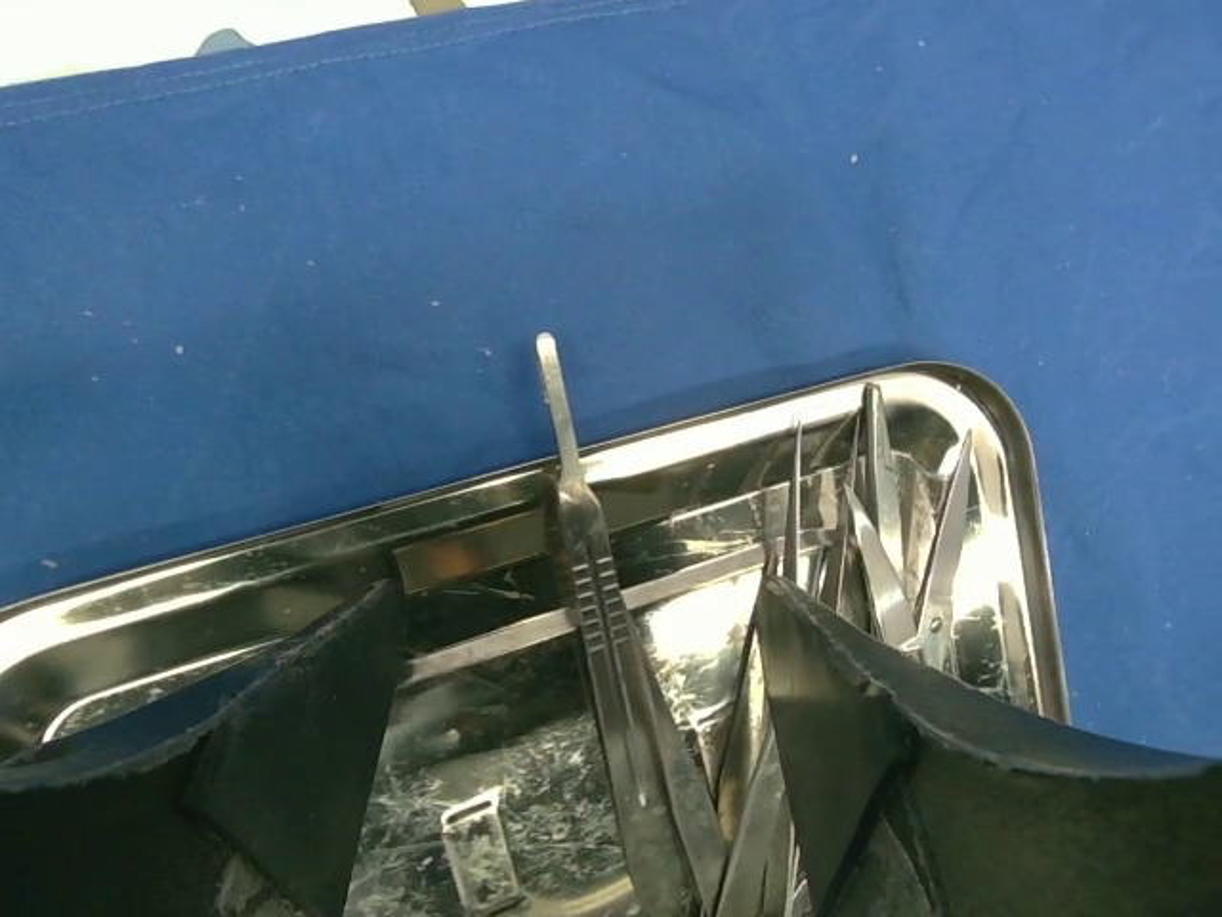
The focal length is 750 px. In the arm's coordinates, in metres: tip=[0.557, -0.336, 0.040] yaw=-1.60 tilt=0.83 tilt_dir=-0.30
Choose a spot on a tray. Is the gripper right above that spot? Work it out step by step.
Tray: at (489, 820)
Spot straight below the gripper: (567, 574)
Error right in the image ~ -0.017 m
Error up in the image ~ -0.053 m
Image right, in the arm's axes = (cos(yaw), sin(yaw)) = (cos(-1.60), sin(-1.60)) = (-0.029, -1.000)
Image up, in the arm's axes = (-sin(yaw), cos(yaw)) = (1.000, -0.029)
Move = error right * image right + error up * image up = -0.017 * (-0.029, -1.000) + (-0.053) * (1.000, -0.029) = (-0.053, 0.019) m
New position = tip + move = (0.557, -0.336) + (-0.053, 0.019) = (0.504, -0.317) m
Distance to move = sqrt((-0.053)**2 + 0.019**2) = 0.056 m
Lined up (within 0.02 m)? 0.056 >= 0.02, so no
